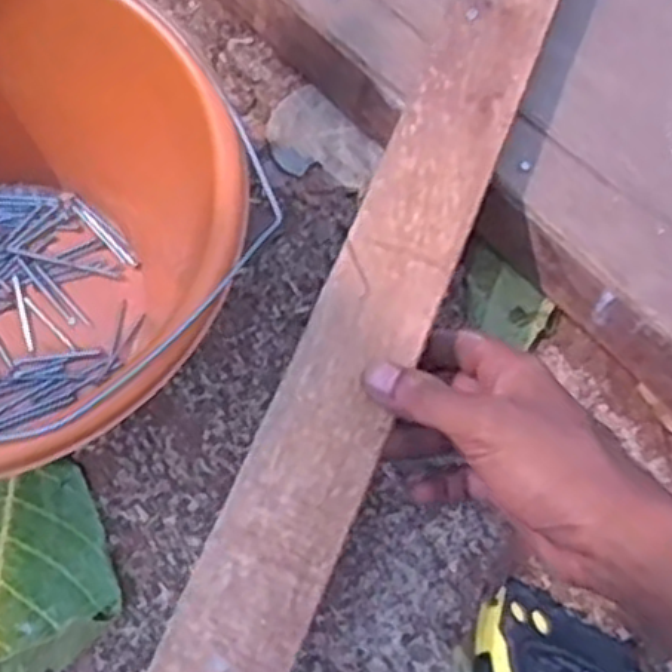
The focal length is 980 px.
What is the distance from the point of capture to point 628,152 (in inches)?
22.05

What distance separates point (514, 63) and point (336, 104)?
13.7cm

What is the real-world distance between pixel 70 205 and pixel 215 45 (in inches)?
6.07

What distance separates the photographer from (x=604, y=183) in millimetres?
556

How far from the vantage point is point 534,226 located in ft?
1.83

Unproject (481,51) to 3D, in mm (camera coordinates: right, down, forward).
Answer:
(77, -153, 527)

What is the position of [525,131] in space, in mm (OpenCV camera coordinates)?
(106, -117, 562)

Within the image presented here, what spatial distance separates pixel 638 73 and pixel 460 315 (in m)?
0.17

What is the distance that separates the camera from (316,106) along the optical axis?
2.067 ft

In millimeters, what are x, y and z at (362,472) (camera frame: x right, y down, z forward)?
(11, 61, 456)

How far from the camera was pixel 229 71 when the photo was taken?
636 mm

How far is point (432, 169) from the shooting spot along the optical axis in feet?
1.66

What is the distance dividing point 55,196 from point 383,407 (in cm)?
25.3

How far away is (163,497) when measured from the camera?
54.1 cm

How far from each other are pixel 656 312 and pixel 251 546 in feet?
0.83

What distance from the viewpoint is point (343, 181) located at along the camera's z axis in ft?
2.05

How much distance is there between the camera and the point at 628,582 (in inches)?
16.90

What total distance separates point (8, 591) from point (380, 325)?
0.23m
